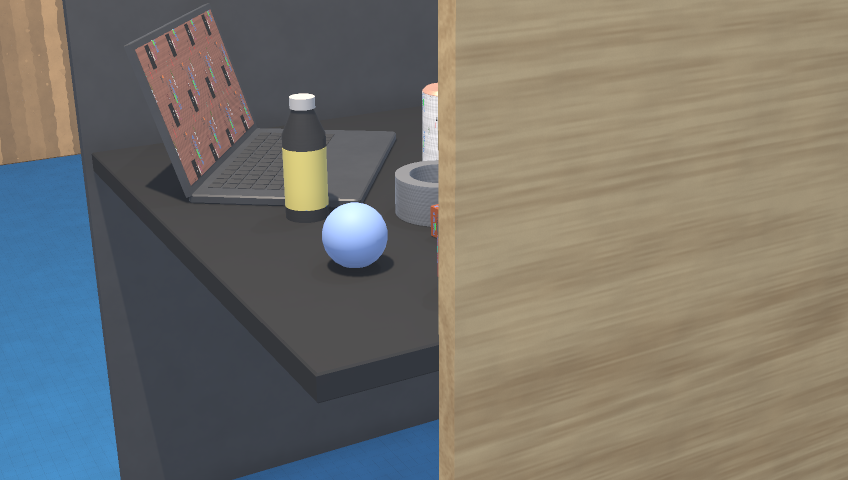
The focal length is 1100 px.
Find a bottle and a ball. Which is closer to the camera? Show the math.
Bottle: at (304, 162), depth ~ 127.5 cm
Ball: at (354, 235), depth ~ 112.8 cm
Compare the depths: 112.8 < 127.5
Closer to the camera: ball
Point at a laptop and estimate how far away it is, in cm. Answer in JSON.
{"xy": [226, 125], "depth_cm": 154.1}
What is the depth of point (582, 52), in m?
0.668
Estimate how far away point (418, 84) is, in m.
1.825
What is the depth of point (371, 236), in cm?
113.4
